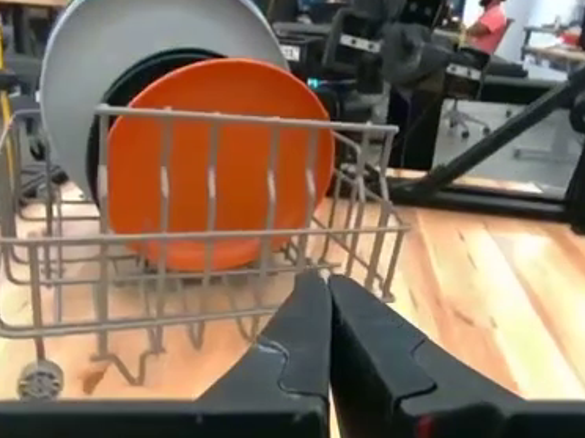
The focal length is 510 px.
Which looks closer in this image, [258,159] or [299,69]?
[258,159]

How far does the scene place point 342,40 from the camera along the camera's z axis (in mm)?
546

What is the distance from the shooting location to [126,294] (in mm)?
459

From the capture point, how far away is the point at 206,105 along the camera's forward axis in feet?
1.243

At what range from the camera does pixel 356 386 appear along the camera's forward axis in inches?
3.39

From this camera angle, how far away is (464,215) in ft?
2.355

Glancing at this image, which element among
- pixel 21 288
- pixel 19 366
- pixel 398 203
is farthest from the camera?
pixel 398 203

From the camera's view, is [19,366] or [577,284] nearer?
[19,366]

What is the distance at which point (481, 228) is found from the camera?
680 mm

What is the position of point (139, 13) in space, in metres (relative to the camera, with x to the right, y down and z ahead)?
(-0.147, -0.198, 0.483)

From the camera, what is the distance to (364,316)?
86mm

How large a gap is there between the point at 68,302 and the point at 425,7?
1.575 feet

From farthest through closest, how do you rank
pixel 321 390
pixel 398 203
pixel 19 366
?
pixel 398 203 → pixel 19 366 → pixel 321 390

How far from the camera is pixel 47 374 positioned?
0.322 m

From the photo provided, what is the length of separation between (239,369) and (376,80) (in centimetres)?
58.3

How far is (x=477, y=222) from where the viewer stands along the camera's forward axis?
27.67 inches

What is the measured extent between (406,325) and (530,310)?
47.1 cm

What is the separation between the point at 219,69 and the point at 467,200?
47.7 centimetres

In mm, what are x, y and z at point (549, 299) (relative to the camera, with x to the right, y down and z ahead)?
(260, 81, 519)

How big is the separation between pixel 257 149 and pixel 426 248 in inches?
11.76

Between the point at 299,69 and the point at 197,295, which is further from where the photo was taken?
the point at 299,69

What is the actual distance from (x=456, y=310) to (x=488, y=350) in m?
0.063

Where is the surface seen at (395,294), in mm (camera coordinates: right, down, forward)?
(101, 74, 503)
